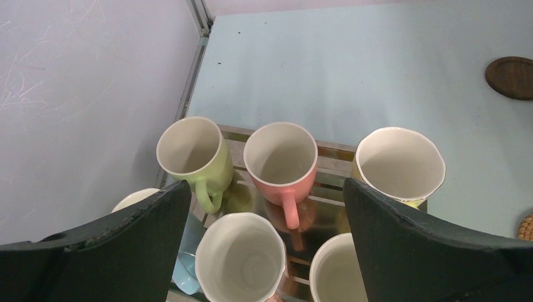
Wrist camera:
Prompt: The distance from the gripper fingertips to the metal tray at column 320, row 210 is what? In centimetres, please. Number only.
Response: 23.4

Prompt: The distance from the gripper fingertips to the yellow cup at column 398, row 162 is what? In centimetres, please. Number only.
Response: 21.8

